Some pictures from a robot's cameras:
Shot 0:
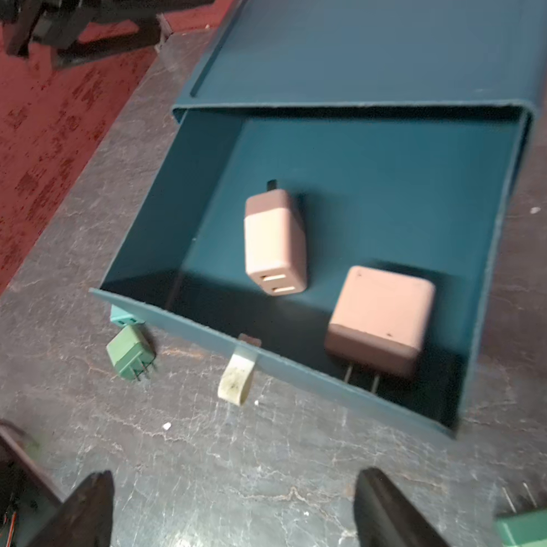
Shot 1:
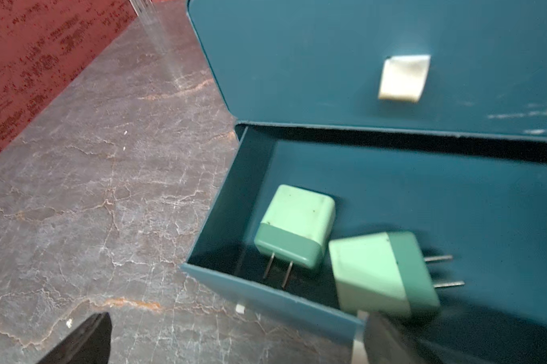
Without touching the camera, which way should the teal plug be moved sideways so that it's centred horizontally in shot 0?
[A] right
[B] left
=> [A]
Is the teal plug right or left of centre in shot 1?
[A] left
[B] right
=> [B]
